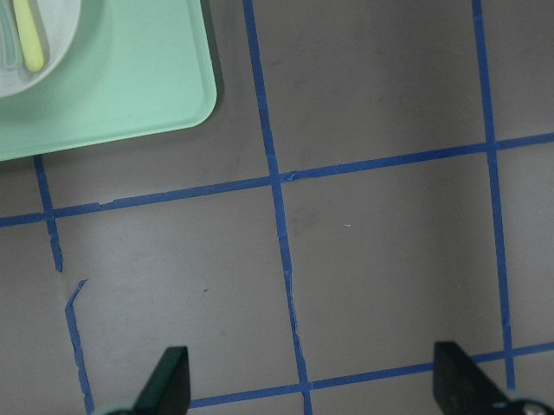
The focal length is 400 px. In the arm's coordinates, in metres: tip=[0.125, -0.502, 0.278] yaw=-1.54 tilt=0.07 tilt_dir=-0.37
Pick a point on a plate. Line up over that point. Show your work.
Plate: at (56, 21)
Going straight down, the gripper lands at: (284, 251)
Error right in the picture ≈ -0.228 m
Error up in the picture ≈ 0.247 m
Picture right, in the arm's axes = (cos(yaw), sin(yaw)) = (cos(-1.54), sin(-1.54)) = (0.031, -1.000)
Picture up, in the arm's axes = (-sin(yaw), cos(yaw)) = (1.000, 0.031)
Move = error right * picture right + error up * picture up = -0.228 * (0.031, -1.000) + 0.247 * (1.000, 0.031) = (0.240, 0.236) m
Target = tip + move = (0.125, -0.502) + (0.240, 0.236) = (0.365, -0.266) m
Length of the move = sqrt(0.240^2 + 0.236^2) = 0.337 m
Lined up to begin with (within 0.02 m)? 0.337 >= 0.02, so no
